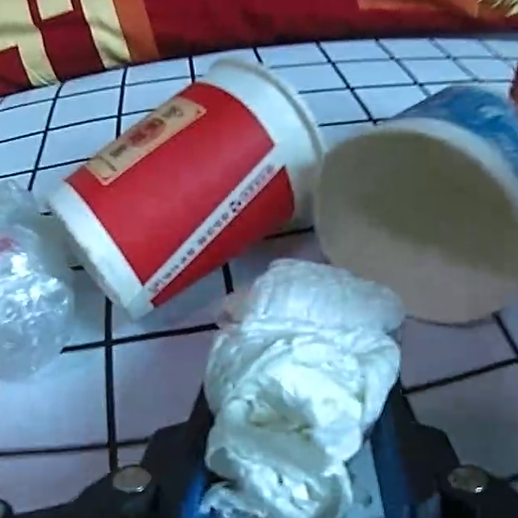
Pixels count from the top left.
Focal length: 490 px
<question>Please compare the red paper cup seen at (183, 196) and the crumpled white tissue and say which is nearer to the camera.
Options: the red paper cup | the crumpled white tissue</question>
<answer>the crumpled white tissue</answer>
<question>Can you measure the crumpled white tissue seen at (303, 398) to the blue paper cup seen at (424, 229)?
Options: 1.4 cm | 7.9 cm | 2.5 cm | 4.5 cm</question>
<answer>7.9 cm</answer>
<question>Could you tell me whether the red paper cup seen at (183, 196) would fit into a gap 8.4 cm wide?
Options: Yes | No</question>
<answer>Yes</answer>
